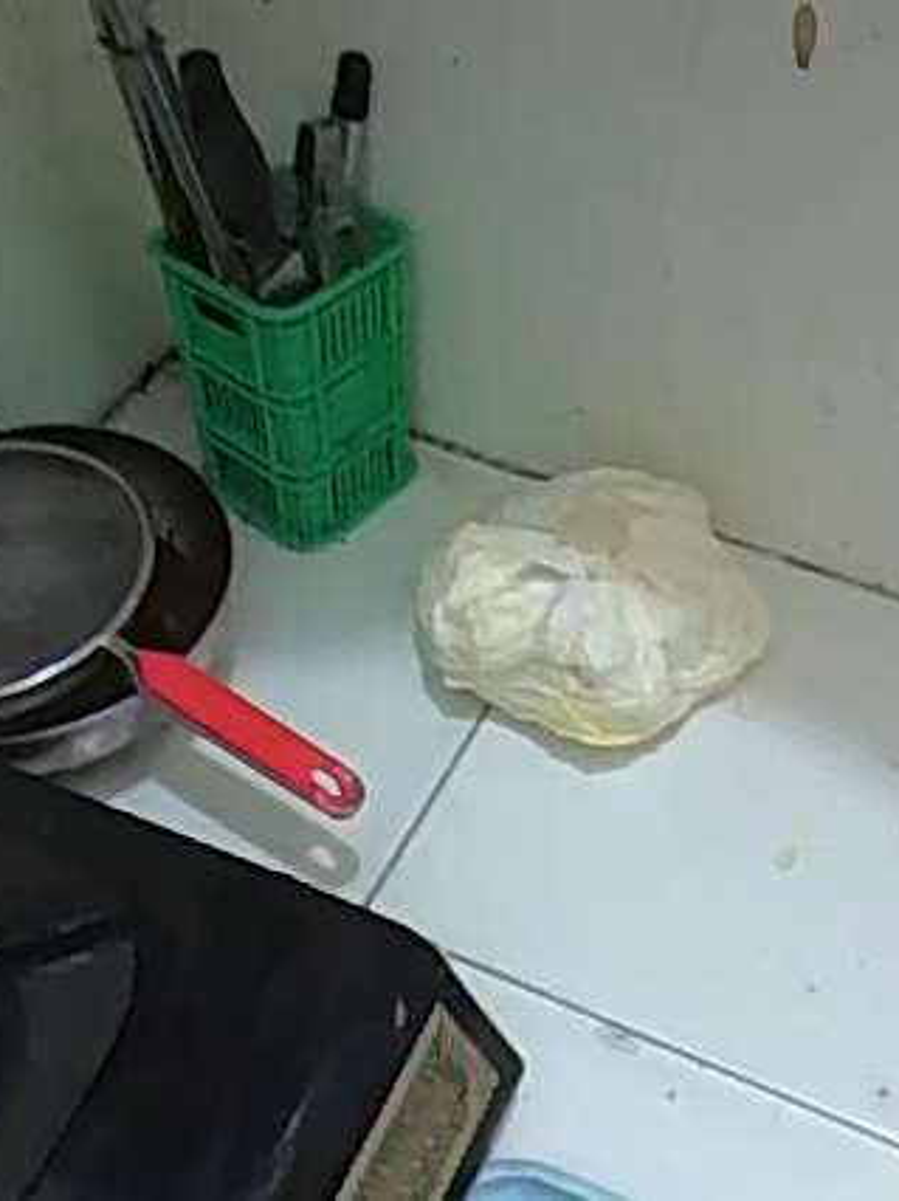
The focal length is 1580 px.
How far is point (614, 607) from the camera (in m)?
0.767
